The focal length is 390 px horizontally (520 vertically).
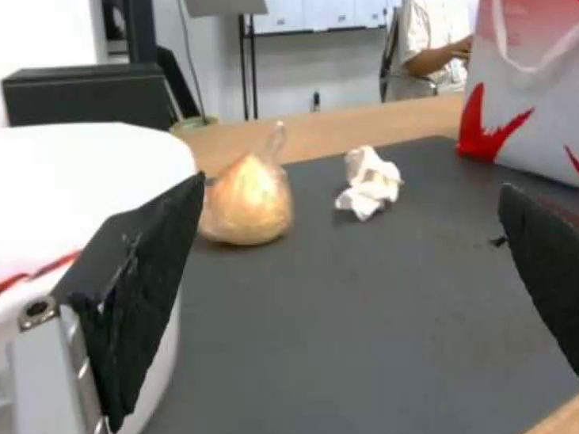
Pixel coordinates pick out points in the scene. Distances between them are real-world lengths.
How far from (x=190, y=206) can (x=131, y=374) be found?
0.042m

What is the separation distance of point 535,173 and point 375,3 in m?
2.984

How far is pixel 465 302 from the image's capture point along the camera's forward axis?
27.6 centimetres

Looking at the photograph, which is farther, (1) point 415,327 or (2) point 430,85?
(2) point 430,85

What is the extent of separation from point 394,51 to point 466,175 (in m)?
1.919

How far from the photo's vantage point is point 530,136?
431mm

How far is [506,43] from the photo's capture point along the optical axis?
1.356ft

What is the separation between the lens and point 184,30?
104.16 inches

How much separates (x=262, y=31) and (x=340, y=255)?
2.630m

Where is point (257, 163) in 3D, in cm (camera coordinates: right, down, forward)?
(-2.9, -3.7, 36.0)

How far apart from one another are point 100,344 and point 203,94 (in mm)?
2919

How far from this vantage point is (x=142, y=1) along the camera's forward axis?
2.555ft

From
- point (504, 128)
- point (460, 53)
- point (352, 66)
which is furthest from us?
point (352, 66)

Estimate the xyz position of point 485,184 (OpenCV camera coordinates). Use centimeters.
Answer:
(24.0, -2.9, 45.1)

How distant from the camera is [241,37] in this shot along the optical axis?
2.584 m

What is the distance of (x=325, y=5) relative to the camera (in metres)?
2.905

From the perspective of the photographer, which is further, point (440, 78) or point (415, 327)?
point (440, 78)

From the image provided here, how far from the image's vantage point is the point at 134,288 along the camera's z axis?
0.296 feet

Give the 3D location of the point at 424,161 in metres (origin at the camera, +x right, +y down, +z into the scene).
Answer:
(0.190, -0.058, 0.525)

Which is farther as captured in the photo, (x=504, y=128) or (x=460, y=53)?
(x=460, y=53)

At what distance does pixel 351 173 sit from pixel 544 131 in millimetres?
225

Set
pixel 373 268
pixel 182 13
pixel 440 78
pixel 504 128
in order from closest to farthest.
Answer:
pixel 373 268 < pixel 504 128 < pixel 440 78 < pixel 182 13

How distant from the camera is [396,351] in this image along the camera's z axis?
0.798ft
